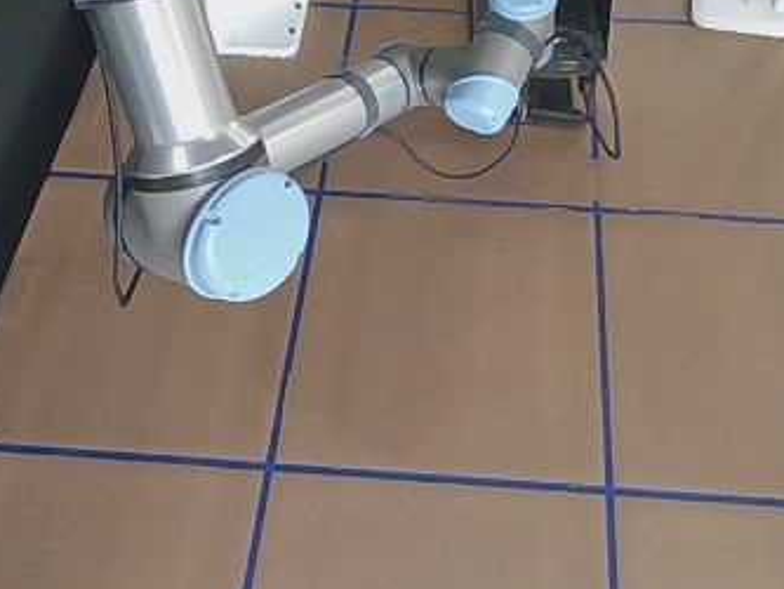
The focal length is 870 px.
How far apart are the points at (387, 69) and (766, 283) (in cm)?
58.8
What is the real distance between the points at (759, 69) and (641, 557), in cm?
81.4
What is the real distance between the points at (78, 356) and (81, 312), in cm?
6.6
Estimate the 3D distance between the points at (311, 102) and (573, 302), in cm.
44.4
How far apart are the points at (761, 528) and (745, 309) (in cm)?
28.8
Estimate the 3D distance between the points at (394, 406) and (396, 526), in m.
0.145
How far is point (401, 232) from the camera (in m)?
1.219
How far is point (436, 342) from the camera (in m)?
1.119
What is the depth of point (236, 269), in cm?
71.1
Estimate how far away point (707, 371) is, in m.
1.096
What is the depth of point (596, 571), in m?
0.957
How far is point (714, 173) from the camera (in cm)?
127.8
